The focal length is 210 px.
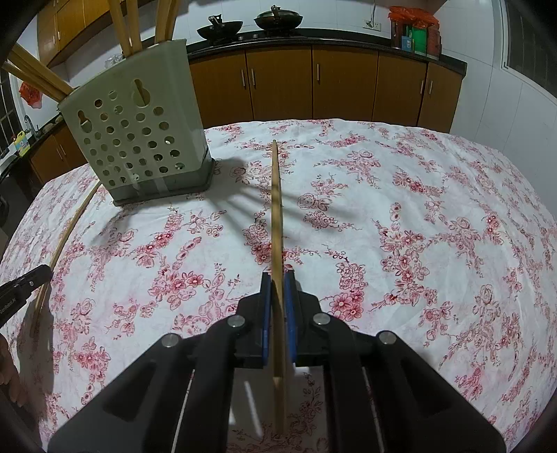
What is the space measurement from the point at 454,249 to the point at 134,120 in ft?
0.946

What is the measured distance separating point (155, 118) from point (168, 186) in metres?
0.075

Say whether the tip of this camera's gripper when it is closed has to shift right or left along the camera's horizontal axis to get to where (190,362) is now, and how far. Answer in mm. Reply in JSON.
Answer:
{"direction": "left", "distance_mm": 32}

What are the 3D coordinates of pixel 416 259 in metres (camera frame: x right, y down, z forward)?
(0.104, 0.024, 0.133)

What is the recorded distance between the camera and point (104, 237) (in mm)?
170

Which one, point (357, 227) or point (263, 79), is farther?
point (263, 79)

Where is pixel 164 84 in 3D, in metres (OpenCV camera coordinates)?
(-0.083, -0.105, 0.115)

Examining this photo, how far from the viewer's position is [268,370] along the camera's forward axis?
0.321 ft

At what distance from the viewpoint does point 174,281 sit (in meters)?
0.137

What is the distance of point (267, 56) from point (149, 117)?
1.197 m

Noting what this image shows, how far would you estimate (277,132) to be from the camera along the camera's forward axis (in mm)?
269

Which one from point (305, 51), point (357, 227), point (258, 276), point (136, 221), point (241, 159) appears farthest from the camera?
point (305, 51)

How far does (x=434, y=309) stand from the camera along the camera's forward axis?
0.106 metres

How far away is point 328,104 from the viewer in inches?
46.19

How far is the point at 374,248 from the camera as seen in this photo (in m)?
0.144

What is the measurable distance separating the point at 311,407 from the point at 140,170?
0.764 feet

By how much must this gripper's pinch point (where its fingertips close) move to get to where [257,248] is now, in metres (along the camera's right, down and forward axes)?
(-0.015, -0.021, 0.022)

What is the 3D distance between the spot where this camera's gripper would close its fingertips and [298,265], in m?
0.021

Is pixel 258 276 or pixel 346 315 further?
pixel 258 276

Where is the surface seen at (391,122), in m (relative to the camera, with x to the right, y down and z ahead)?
(0.812, -0.744, 1.225)

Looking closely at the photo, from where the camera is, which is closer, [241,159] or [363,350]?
[363,350]

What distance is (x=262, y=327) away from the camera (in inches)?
2.94

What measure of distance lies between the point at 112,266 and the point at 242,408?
0.506ft

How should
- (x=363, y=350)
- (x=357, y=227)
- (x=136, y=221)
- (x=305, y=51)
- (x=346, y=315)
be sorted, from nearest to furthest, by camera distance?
(x=363, y=350)
(x=346, y=315)
(x=357, y=227)
(x=136, y=221)
(x=305, y=51)

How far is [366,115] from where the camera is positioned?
1.210 metres

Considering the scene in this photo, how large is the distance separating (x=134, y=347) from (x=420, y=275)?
204 mm

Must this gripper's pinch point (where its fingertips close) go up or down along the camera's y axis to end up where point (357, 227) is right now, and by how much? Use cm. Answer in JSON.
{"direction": "up", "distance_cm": 3.7}
